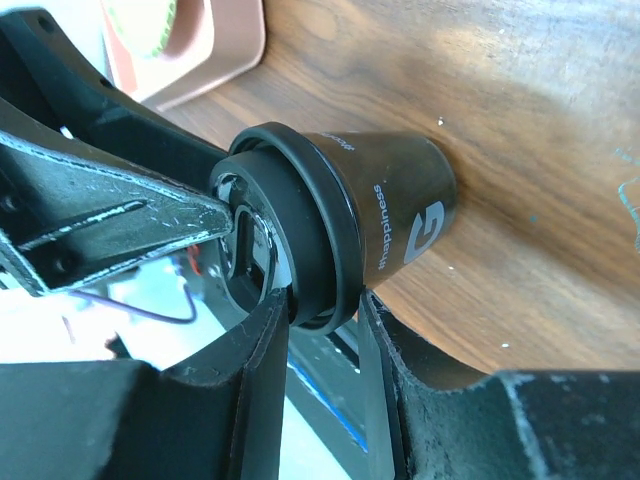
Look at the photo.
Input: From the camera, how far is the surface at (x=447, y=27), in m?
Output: About 0.18 metres
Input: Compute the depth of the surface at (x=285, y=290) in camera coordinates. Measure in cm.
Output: About 14 centimetres
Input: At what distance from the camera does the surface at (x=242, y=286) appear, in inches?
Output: About 6 inches
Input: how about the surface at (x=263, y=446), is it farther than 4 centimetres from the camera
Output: Yes
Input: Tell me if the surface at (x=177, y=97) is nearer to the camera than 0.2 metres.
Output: No
